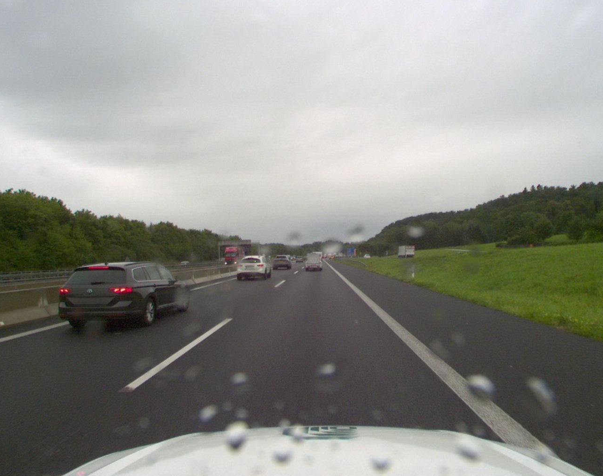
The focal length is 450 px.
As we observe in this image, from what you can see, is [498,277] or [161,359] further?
[498,277]

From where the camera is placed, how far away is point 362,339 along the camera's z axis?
26.8 feet

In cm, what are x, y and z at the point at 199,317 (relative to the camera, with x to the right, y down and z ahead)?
(-258, 201, 1158)

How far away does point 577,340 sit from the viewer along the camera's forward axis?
7726mm

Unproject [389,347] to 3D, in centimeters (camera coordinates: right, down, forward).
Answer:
(146, 178, 738)

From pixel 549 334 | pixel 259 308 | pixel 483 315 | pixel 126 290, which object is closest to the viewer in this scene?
pixel 549 334

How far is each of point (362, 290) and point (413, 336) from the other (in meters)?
11.4

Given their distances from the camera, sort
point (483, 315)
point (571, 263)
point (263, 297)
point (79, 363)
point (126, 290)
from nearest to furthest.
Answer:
point (79, 363)
point (126, 290)
point (483, 315)
point (263, 297)
point (571, 263)

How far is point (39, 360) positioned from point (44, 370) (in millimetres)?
818

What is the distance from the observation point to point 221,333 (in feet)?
29.4

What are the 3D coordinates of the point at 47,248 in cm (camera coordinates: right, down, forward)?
(-4200, 188, 7685)

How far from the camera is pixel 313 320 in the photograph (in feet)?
36.0

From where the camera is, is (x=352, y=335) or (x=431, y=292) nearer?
(x=352, y=335)

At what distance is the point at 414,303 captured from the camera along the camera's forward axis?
14.1 meters

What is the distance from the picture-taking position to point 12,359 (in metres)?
7.06

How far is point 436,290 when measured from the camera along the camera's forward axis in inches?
766

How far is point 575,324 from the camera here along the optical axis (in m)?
9.22

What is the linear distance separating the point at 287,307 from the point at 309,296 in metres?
3.58

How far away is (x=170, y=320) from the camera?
11.2 metres

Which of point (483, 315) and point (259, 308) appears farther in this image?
point (259, 308)

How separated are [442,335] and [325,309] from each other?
16.4 feet

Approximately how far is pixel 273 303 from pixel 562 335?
348 inches

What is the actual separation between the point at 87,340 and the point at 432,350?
6343 mm
